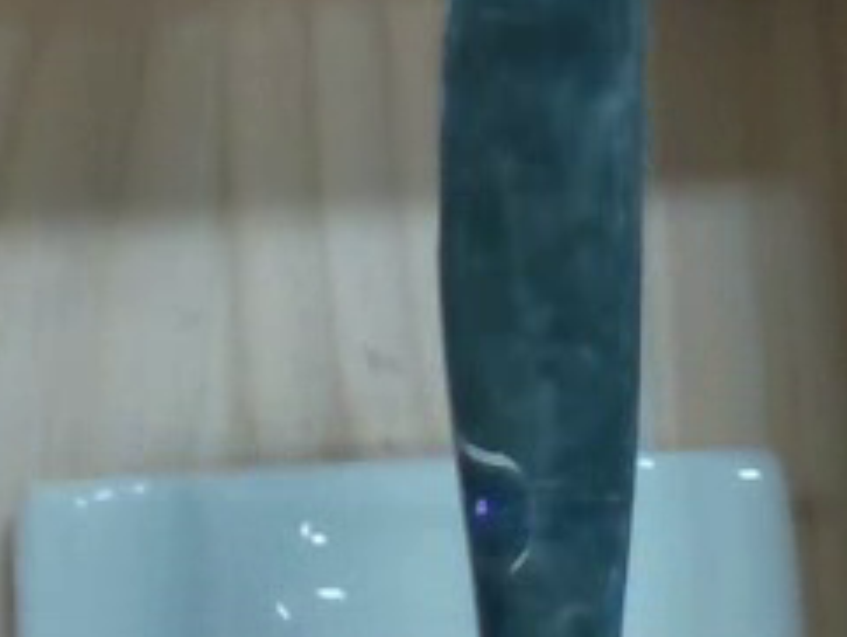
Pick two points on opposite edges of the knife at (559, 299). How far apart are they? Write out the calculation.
Physical size ≈ 1.6 cm
Endpoints: (442, 299), (638, 299)
Size in pixels = 638 - 442 = 196 px
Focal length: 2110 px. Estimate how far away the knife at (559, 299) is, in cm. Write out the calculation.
Depth = focal length * physical size / size in pixels = 2110 * 1.6 / 196 = 17.2 cm
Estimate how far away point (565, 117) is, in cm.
16.8
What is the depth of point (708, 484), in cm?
30.7
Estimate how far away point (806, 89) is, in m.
0.329
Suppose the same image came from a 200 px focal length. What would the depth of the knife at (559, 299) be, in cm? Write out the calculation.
Depth = focal length * physical size / size in pixels = 200 * 1.6 / 196 = 1.6 cm
